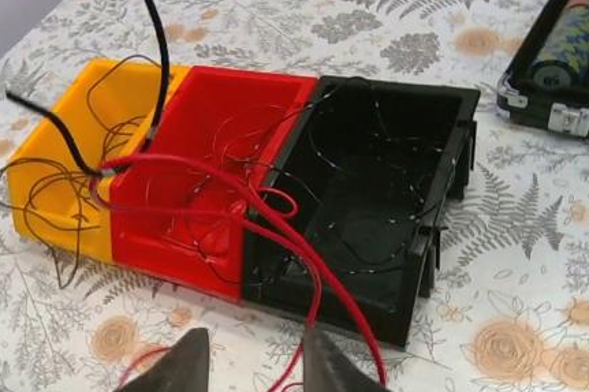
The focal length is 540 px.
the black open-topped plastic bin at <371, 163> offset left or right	right: 93mm
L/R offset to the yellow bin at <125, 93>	left: 132mm
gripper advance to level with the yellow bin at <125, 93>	384mm
